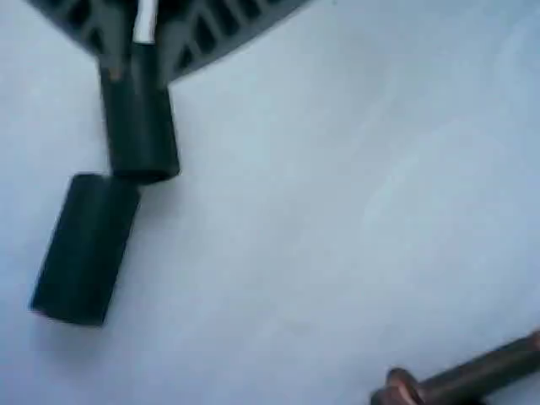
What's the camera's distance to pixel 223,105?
23.1 cm

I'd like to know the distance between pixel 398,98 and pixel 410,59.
2.3 cm

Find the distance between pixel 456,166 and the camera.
24.2 cm

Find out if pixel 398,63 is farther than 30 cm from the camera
no

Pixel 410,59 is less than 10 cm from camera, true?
no

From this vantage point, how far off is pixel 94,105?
23.2 cm

